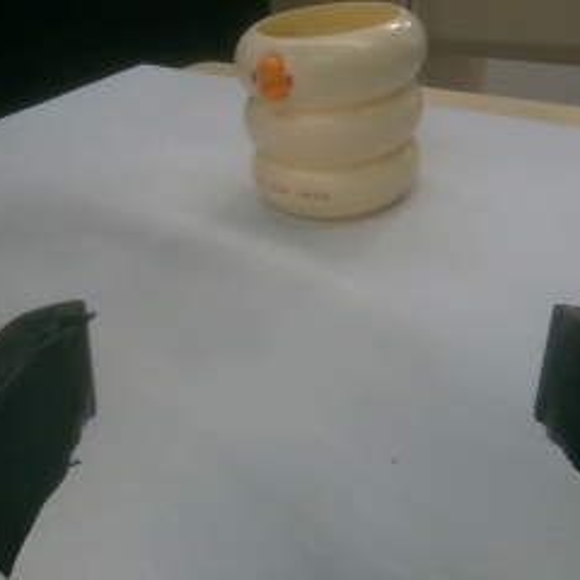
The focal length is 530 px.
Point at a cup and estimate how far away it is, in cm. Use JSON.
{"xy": [334, 119], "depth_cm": 26.8}
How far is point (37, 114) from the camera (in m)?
0.518
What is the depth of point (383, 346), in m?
0.225
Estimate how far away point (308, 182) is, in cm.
29.0
